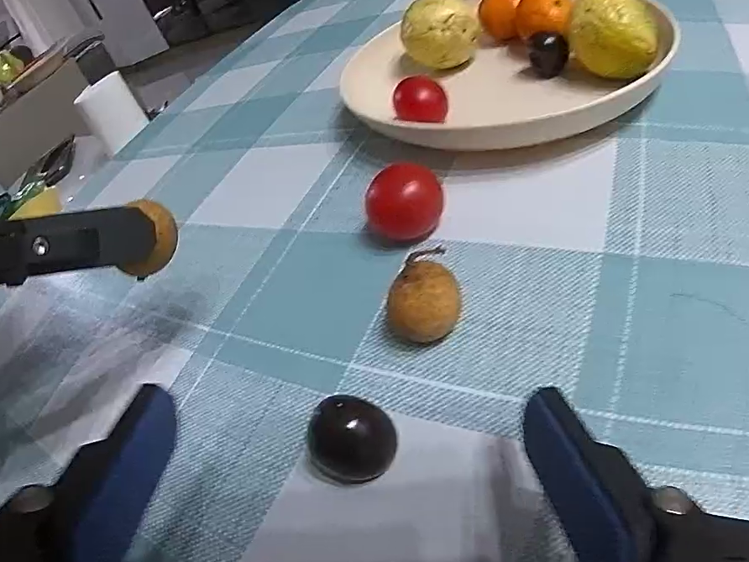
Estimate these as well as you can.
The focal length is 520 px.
Input: Find the true width of the red tomato located at (405, 198).
Output: 1.3 inches
Input: Which has the larger depth value, the round brown fruit located at (163, 221) or the red tomato located at (405, 198)?
Output: The red tomato
